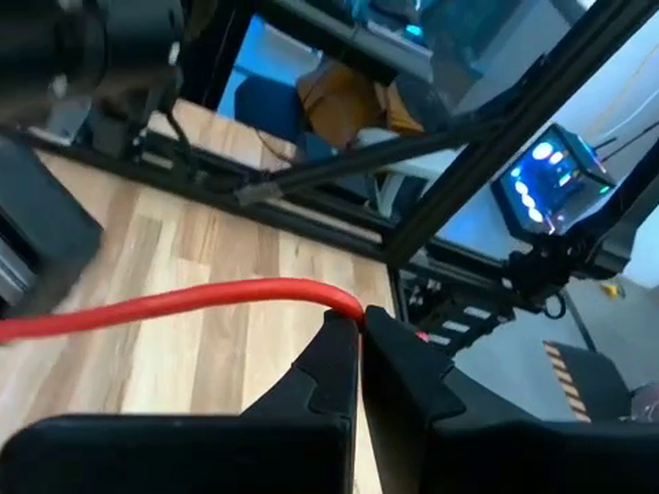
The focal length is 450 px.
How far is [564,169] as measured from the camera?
2.556 metres

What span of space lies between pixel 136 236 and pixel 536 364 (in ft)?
6.394

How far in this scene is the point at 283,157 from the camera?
59.9cm

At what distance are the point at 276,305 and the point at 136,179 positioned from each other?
20.2cm

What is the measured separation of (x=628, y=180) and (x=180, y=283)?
0.582 meters

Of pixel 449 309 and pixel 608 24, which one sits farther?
pixel 449 309

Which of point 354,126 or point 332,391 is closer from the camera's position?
point 332,391

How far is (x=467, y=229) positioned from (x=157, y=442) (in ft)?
8.192

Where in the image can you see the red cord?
(110, 313)

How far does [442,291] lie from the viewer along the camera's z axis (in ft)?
2.123

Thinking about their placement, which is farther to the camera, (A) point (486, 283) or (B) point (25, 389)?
(A) point (486, 283)

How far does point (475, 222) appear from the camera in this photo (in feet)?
8.204

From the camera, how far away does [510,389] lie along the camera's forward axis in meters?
1.776

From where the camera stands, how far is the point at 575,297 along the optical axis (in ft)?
8.380

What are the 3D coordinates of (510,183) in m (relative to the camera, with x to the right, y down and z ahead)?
(1.117, -0.396, 2.821)

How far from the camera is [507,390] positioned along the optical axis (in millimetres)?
1760

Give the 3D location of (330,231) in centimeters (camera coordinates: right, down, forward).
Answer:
(0.0, -1.9, 55.3)

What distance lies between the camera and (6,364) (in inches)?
11.91
